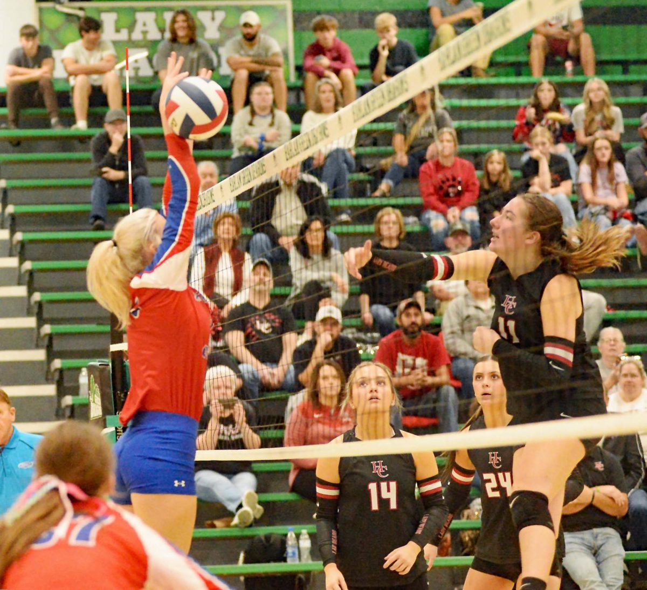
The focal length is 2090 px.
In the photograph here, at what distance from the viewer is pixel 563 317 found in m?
8.75

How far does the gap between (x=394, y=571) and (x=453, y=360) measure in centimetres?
696

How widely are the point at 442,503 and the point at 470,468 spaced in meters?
0.57

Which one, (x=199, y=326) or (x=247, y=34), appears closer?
(x=199, y=326)

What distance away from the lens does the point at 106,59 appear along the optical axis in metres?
25.4

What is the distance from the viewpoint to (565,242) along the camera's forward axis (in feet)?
30.2

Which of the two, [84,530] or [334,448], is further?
[334,448]

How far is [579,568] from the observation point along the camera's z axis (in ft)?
47.8

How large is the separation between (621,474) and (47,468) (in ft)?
32.8

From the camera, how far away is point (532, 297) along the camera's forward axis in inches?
354

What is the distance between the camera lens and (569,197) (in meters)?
21.6

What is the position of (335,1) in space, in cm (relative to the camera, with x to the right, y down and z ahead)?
(18, -426, 3028)

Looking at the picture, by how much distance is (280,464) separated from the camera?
714 inches

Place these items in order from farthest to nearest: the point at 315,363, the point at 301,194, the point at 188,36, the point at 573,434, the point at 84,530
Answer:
the point at 188,36, the point at 301,194, the point at 315,363, the point at 573,434, the point at 84,530

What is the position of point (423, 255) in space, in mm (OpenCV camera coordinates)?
(468, -185, 9750)

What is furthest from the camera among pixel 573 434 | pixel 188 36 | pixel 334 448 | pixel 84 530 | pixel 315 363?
pixel 188 36

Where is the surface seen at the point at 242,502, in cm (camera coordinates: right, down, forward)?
(-64, 164, 1647)

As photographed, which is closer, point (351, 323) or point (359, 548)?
point (359, 548)

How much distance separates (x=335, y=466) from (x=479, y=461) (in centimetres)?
80

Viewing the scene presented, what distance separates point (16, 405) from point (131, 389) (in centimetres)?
1184

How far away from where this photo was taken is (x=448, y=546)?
1591 cm

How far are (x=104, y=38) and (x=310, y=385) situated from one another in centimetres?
1417

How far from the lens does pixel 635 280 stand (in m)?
21.0
